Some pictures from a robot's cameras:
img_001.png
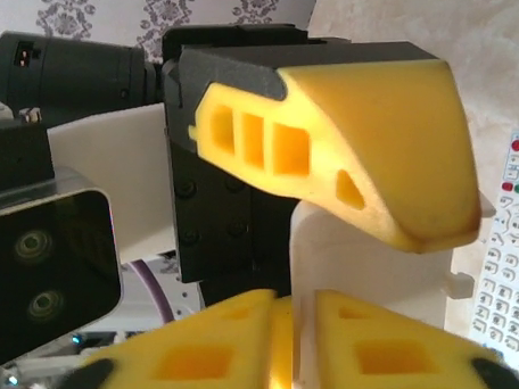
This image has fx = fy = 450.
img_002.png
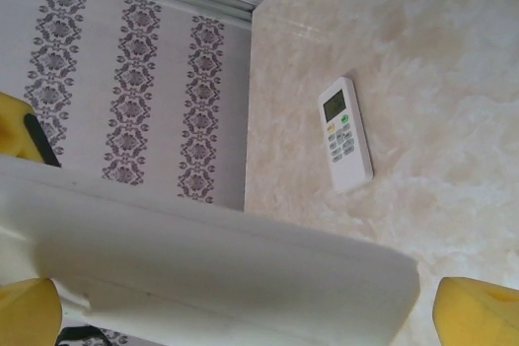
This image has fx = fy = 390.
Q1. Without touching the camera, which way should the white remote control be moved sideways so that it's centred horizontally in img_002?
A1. left

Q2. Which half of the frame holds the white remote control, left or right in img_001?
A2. right

